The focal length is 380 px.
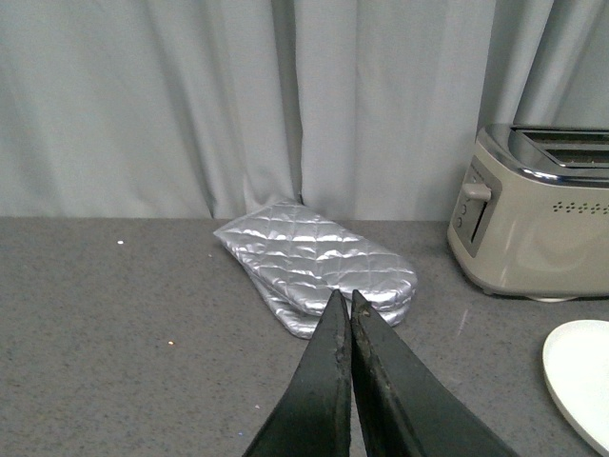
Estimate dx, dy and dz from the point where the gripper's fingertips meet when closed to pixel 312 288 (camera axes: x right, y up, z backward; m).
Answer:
(-0.001, -0.046, -0.345)

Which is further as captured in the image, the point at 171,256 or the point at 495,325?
the point at 171,256

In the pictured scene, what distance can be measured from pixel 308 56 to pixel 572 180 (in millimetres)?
333

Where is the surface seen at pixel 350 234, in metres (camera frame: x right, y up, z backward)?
(0.067, -0.001, -0.548)

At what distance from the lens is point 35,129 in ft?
1.797

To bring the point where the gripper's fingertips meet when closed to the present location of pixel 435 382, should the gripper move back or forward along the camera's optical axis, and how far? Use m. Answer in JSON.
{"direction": "back", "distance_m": 0.034}

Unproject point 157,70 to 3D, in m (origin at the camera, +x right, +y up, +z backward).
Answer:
(-0.197, 0.218, -0.505)

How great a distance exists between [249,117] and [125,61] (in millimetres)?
176

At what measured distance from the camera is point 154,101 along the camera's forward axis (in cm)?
52.7

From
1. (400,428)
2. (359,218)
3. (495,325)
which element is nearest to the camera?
(400,428)

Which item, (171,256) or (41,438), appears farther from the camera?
(171,256)

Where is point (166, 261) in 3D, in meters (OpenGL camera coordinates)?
(-0.199, -0.039, -0.547)

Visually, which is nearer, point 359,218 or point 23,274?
point 23,274

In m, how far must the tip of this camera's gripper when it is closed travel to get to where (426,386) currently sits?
0.039

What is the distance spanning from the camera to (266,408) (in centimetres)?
36.5

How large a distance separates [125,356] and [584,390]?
18.82 inches

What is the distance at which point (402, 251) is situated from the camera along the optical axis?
22.93 inches

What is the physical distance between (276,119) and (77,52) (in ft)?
0.887

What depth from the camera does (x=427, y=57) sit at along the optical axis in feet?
1.648

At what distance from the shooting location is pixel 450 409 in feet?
0.201

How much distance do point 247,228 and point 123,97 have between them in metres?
0.250

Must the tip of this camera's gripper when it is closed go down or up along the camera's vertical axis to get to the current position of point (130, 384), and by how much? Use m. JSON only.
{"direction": "down", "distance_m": 0.133}

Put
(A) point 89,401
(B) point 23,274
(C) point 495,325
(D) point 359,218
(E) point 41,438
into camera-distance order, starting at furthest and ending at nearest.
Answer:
(D) point 359,218
(B) point 23,274
(C) point 495,325
(A) point 89,401
(E) point 41,438

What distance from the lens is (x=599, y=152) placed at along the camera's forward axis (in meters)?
0.446

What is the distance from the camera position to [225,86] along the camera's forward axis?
1.723 ft

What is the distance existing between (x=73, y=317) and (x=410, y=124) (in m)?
0.517

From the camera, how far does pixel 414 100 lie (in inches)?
21.17
